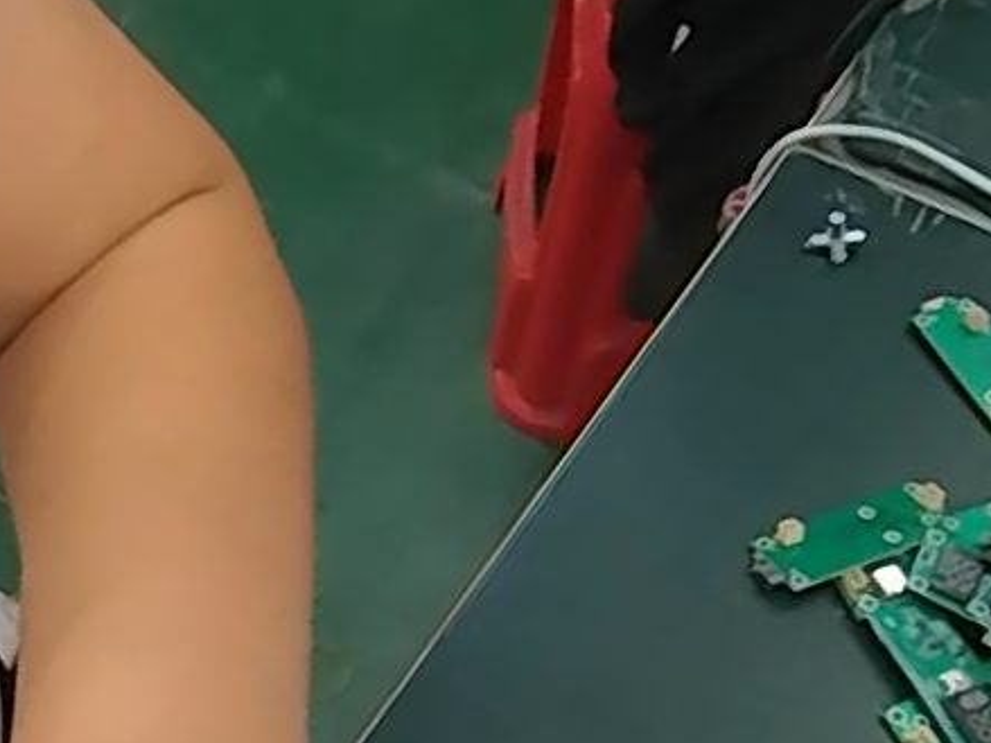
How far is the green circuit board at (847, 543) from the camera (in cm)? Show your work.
Endpoints: (749, 565), (946, 507)
Real size ~ 5.0 cm
Size in the image = sqrt((946 - 749)**2 + (565 - 507)**2) = 205 px
Focal length ~ 1280 px
Depth = focal length * real size / size in the image = 1280 * 5.0 / 205 = 31.2 cm
